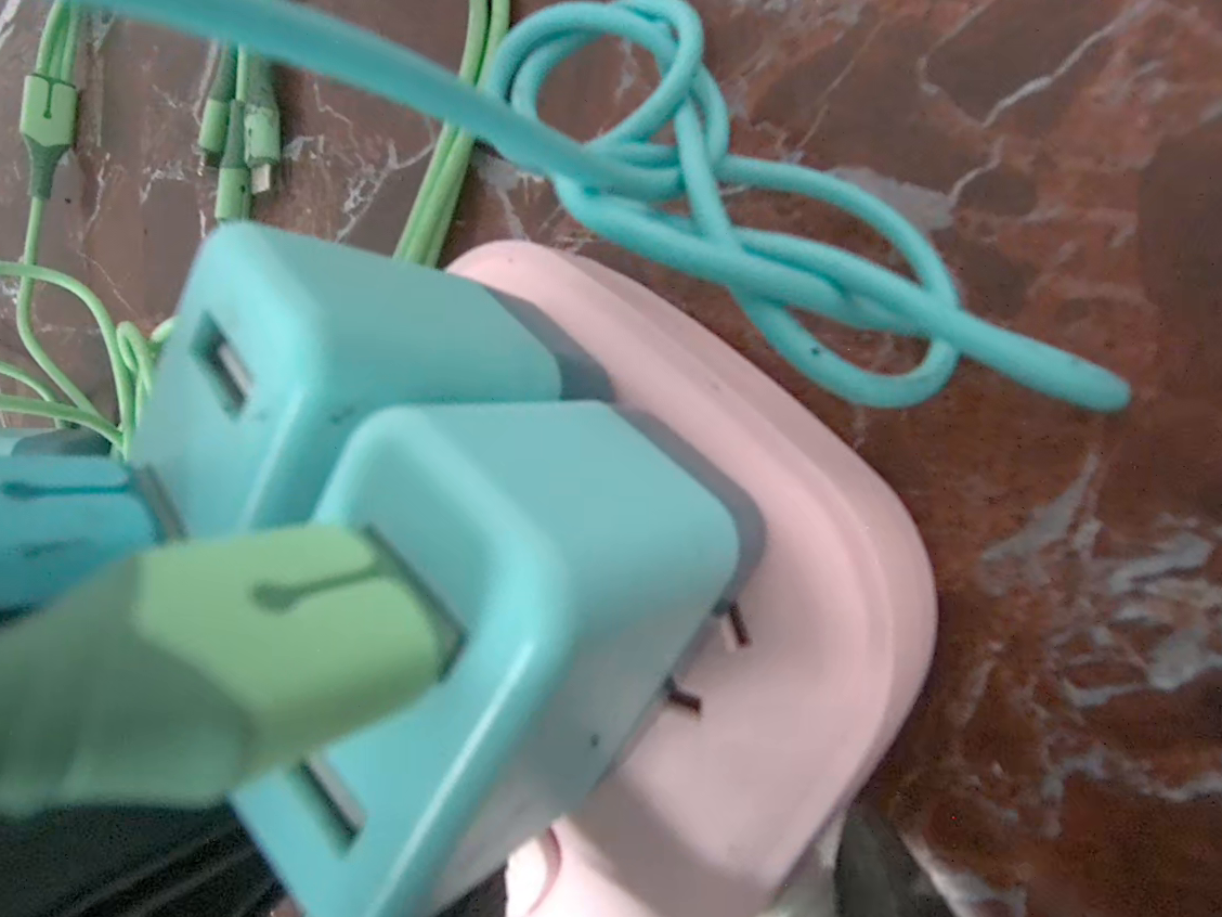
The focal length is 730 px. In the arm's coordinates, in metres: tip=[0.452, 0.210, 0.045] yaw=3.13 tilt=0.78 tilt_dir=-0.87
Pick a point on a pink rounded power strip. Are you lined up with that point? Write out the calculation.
Pink rounded power strip: at (655, 872)
Going straight down, the gripper lands at: (664, 833)
Offset right in the image ≈ -0.002 m
Offset up in the image ≈ -0.005 m
Image right, in the arm's axes = (cos(yaw), sin(yaw)) = (cos(3.13), sin(3.13)) = (-1.000, 0.012)
Image up, in the arm's axes = (-sin(yaw), cos(yaw)) = (-0.012, -1.000)
Move = offset right * image right + offset up * image up = -0.002 * (-1.000, 0.012) + (-0.005) * (-0.012, -1.000) = (0.002, 0.005) m
Target = tip + move = (0.452, 0.210) + (0.002, 0.005) = (0.454, 0.215) m
Distance to move = sqrt(0.002^2 + 0.005^2) = 0.005 m
Lined up (within 0.02 m)? 0.005 < 0.02, so yes
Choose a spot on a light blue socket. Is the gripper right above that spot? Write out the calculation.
Light blue socket: at (395, 822)
Going straight down, the gripper lands at: (664, 833)
Offset right in the image ≈ 0.003 m
Offset up in the image ≈ 0.017 m
Image right, in the arm's axes = (cos(yaw), sin(yaw)) = (cos(3.13), sin(3.13)) = (-1.000, 0.012)
Image up, in the arm's axes = (-sin(yaw), cos(yaw)) = (-0.012, -1.000)
Move = offset right * image right + offset up * image up = 0.003 * (-1.000, 0.012) + 0.017 * (-0.012, -1.000) = (-0.003, -0.017) m
Target = tip + move = (0.452, 0.210) + (-0.003, -0.017) = (0.449, 0.193) m
Distance to move = sqrt((-0.003)^2 + (-0.017)^2) = 0.017 m
Lined up (within 0.02 m)? 0.017 < 0.02, so yes
